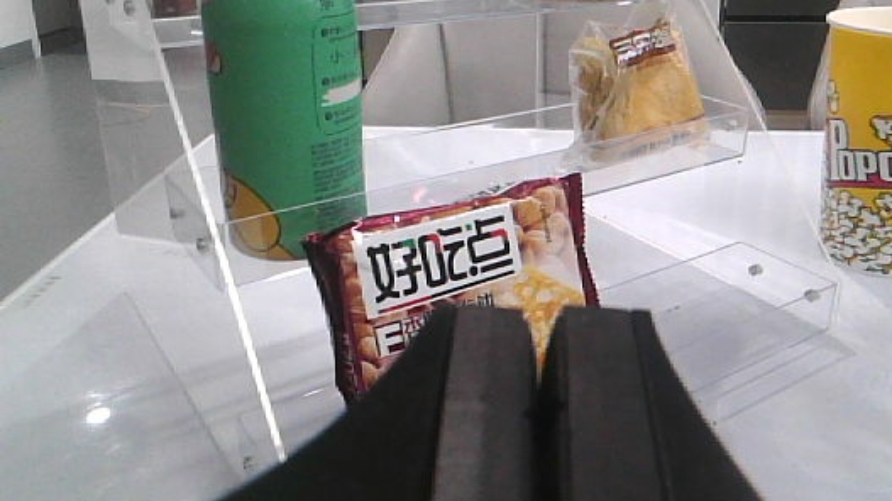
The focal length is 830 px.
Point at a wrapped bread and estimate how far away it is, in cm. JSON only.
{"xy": [640, 88], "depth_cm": 49.0}
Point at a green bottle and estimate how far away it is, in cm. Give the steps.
Location: (280, 44)
Edges: (204, 39), (355, 24)
Size in pixels = √((355 − 204)² + (39 − 24)²) = 152 px
Physical size ≈ 6.3 cm
Distance from the camera = focal length × physical size / size in pixels = 830 × 6.3 / 152 = 34.4 cm
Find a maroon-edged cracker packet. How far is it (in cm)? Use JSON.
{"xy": [456, 276], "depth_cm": 36.8}
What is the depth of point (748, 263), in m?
0.61
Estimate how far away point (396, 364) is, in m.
0.10
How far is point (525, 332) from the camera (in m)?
0.11
